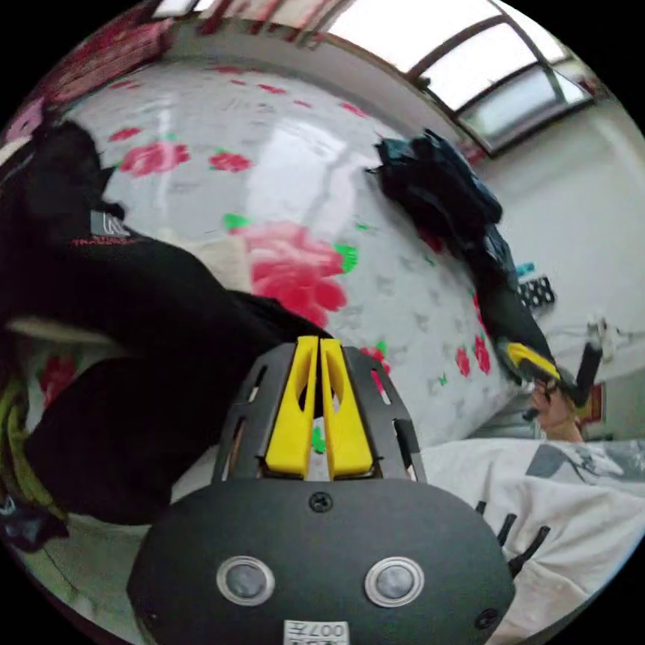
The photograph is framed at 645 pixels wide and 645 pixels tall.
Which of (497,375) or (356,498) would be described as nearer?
(356,498)

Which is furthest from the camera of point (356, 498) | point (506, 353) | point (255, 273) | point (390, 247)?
point (506, 353)

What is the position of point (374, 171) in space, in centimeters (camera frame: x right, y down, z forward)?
(16.2, -48.1, 56.5)

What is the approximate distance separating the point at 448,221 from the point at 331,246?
46.0 centimetres

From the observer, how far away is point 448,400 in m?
0.410

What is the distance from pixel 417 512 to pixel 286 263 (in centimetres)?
32.8

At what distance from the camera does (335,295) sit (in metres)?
0.344

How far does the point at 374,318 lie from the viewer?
36.9cm

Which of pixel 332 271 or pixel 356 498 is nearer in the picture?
pixel 356 498

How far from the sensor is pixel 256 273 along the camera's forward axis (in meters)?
0.294

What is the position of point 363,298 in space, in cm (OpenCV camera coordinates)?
(7.3, -4.3, 37.1)

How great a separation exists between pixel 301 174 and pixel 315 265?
0.844 ft

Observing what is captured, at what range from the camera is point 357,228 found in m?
0.431

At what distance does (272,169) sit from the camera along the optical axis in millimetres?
382

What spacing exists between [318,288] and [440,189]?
1.668ft

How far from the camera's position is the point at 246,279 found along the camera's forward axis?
28.4 cm

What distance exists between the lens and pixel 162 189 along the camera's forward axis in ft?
0.857

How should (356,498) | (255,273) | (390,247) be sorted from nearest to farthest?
1. (356,498)
2. (255,273)
3. (390,247)

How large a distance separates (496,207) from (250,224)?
0.737m

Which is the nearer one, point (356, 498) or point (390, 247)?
point (356, 498)

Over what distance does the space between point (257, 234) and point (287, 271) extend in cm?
8.2

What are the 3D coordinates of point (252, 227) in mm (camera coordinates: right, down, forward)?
(-113, -156, 316)

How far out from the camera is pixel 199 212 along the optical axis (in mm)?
282
